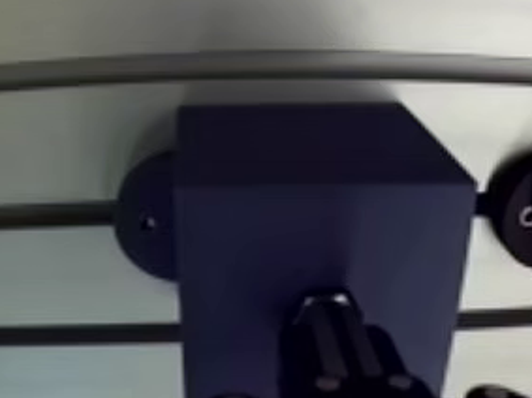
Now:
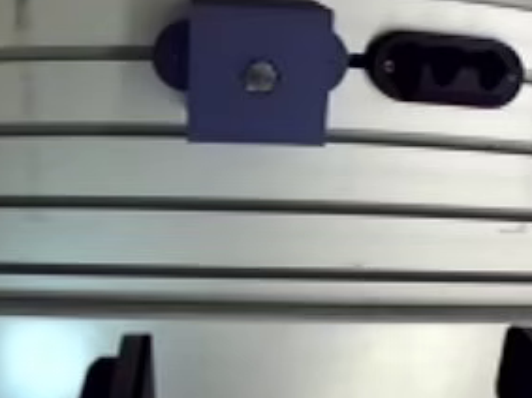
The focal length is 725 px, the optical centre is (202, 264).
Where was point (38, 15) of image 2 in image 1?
out of view
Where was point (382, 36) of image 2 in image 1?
[516, 160]
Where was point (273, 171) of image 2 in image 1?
hidden
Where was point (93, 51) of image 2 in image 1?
[14, 210]
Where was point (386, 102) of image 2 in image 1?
[515, 270]
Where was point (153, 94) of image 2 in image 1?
[120, 278]
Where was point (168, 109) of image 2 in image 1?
[148, 301]
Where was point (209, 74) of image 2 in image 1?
[222, 315]
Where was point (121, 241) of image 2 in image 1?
out of view
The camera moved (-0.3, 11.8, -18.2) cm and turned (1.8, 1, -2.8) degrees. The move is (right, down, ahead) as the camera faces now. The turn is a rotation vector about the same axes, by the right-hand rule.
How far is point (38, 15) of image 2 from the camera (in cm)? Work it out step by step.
In image 1: out of view, so can't triangulate
Estimated depth ≈ 41.8 cm
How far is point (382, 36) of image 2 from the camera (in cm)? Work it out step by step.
In image 1: (516, 160)
Lens distortion: too large to triangulate
Estimated depth ≈ 42.4 cm
